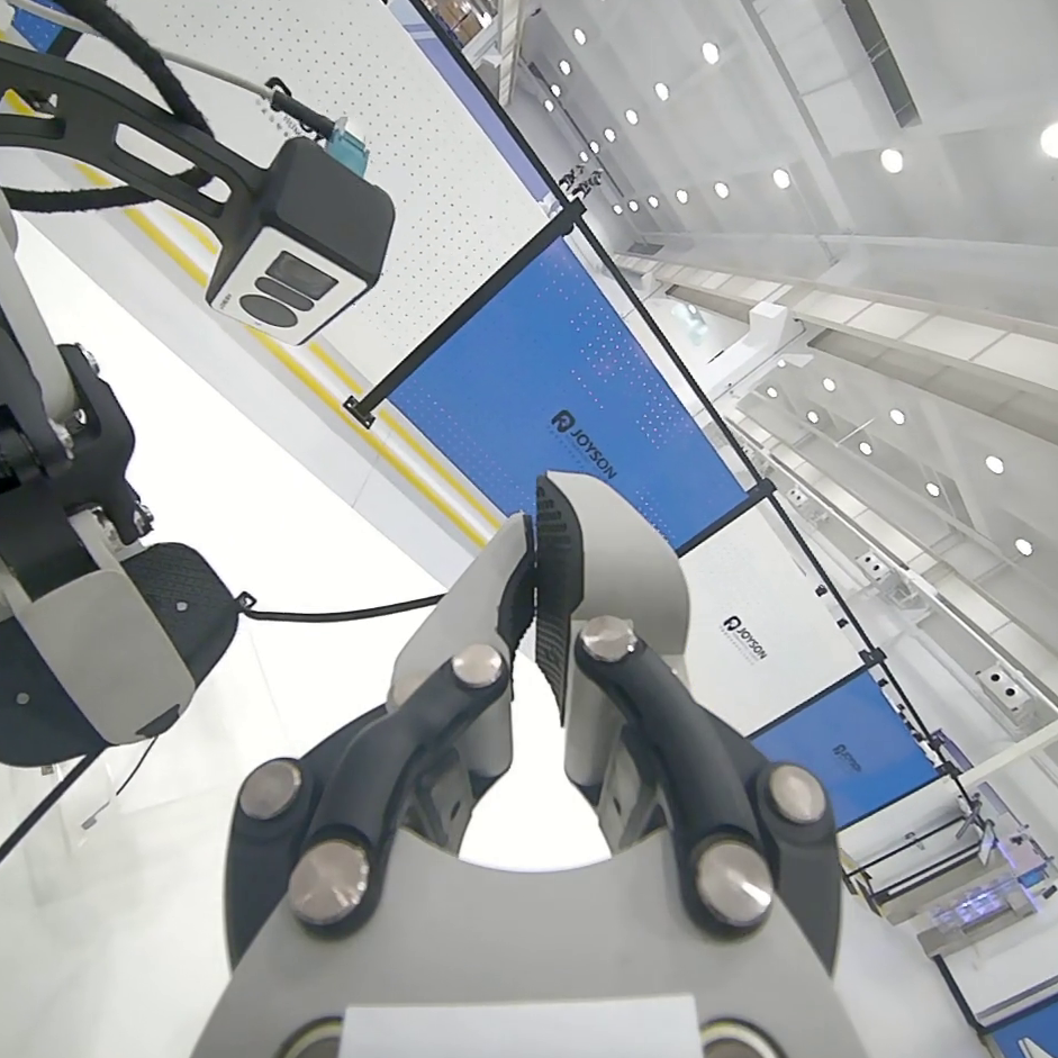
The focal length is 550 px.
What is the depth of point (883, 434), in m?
5.492
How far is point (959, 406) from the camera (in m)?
4.245
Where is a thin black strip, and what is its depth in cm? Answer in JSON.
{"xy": [559, 226], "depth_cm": 149.4}
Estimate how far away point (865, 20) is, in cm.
340.2
